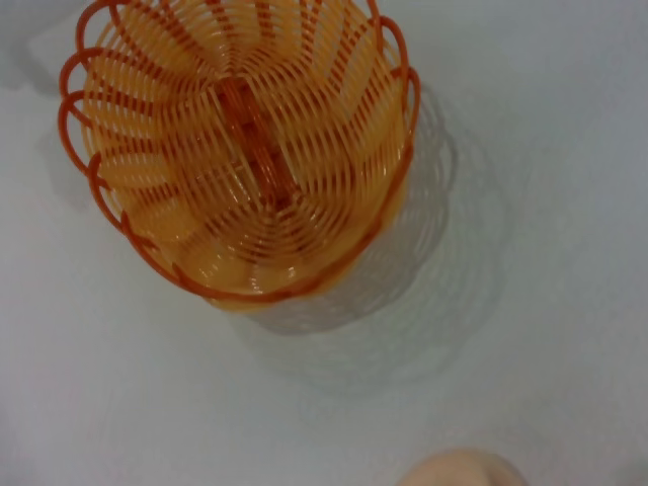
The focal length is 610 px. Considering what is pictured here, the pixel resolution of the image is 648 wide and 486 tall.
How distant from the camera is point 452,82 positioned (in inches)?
12.05

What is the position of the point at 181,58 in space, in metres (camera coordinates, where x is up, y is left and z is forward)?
(0.090, 0.072, 0.297)

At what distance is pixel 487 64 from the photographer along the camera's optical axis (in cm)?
30.8

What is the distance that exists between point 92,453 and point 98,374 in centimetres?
3.2

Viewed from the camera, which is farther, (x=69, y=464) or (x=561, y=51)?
(x=561, y=51)

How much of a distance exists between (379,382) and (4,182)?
217mm

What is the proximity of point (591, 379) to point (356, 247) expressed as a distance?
0.104 metres

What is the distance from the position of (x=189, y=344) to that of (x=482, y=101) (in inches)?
7.02

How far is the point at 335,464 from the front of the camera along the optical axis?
0.779 ft

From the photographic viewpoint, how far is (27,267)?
0.960ft

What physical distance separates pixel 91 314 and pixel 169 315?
0.037 m

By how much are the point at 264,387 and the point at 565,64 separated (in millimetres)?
210

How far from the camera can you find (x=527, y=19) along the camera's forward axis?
1.037ft

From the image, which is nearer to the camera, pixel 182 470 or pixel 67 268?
pixel 182 470

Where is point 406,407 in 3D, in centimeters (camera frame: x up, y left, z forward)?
(-6.4, -3.0, 24.3)

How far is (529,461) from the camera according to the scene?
22.9 centimetres

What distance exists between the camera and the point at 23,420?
262mm

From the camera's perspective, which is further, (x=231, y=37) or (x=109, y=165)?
(x=231, y=37)

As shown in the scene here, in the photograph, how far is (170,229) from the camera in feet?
0.835

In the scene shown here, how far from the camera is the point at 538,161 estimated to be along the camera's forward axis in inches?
11.05

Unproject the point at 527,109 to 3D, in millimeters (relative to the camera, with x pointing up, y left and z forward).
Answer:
(64, -93, 293)
